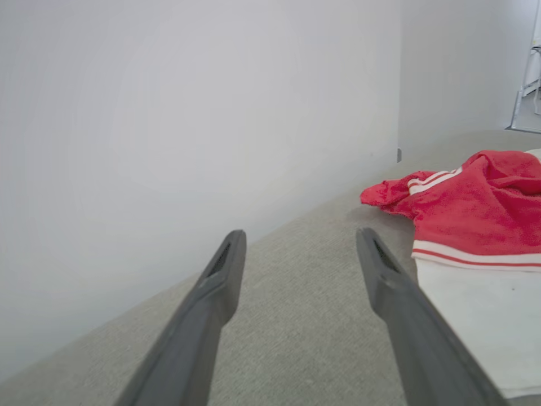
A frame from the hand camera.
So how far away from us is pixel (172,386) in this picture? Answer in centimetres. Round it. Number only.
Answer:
6
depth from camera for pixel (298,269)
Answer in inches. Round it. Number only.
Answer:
11
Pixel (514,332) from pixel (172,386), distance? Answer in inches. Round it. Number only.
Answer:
9
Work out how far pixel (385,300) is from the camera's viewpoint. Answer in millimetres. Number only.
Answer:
75
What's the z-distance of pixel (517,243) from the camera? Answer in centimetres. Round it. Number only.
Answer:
22
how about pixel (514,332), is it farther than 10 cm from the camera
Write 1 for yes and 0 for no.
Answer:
1
